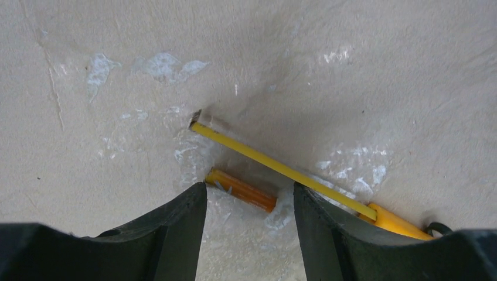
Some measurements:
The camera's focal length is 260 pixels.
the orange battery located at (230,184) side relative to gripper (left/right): left
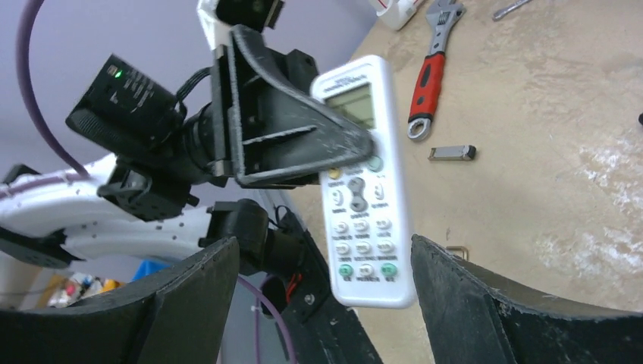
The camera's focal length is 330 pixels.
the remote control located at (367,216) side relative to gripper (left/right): right
